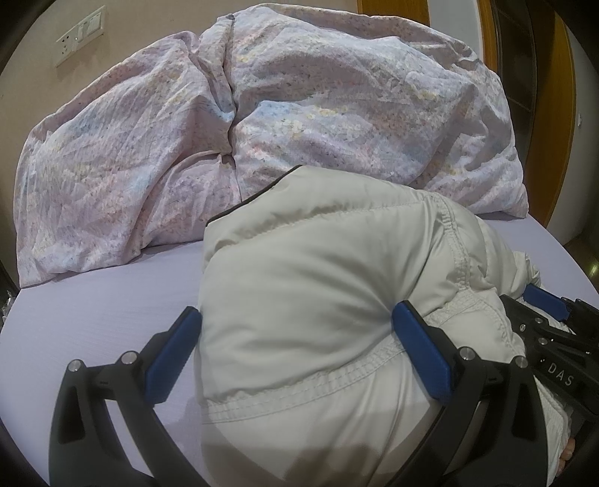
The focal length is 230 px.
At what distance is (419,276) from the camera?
113 millimetres

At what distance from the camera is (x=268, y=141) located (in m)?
0.252

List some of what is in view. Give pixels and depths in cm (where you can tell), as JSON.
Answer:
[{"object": "off-white padded jacket", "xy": [318, 270], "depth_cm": 9.8}, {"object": "crumpled floral duvet", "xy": [261, 112], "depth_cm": 25.6}, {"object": "lilac bed sheet", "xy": [93, 306]}]

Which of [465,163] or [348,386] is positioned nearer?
[348,386]

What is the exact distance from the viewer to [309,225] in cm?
10.9

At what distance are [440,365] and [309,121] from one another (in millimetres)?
274

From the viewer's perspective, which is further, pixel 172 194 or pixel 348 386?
pixel 172 194

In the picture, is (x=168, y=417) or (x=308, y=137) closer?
(x=168, y=417)

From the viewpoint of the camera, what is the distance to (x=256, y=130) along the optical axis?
0.258 meters

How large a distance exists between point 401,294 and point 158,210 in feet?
0.915

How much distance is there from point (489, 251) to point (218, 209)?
28.5 centimetres

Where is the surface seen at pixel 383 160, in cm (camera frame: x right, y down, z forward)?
(10.8, -10.7, 26.6)

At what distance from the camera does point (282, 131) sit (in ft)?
0.817

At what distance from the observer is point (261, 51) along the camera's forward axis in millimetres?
224

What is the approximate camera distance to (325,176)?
12.9cm

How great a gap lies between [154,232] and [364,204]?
26.4 centimetres

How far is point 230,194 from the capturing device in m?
0.280

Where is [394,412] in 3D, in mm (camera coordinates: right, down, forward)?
(41, 71, 72)
